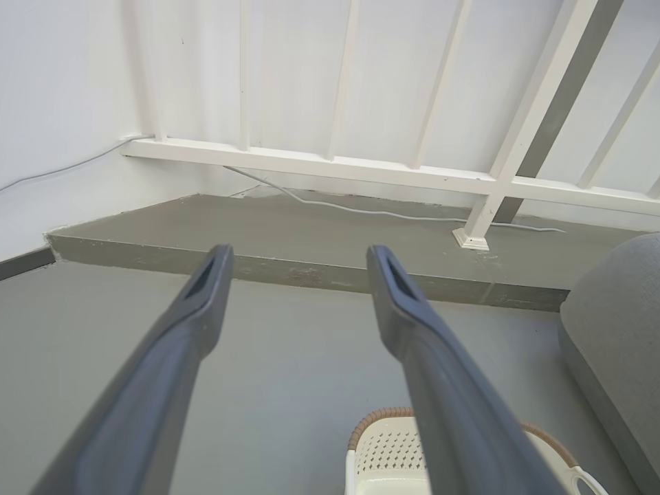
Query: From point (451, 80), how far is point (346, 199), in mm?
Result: 419
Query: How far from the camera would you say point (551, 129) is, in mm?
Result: 963
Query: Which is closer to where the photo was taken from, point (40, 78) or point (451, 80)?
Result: point (40, 78)
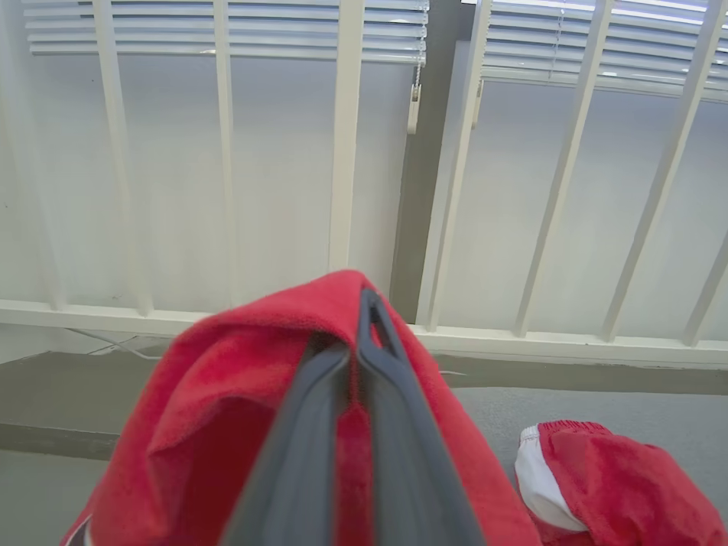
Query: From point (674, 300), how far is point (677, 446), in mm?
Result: 616
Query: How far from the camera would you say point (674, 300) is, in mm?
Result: 897
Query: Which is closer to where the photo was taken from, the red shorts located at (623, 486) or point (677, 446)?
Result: red shorts located at (623, 486)
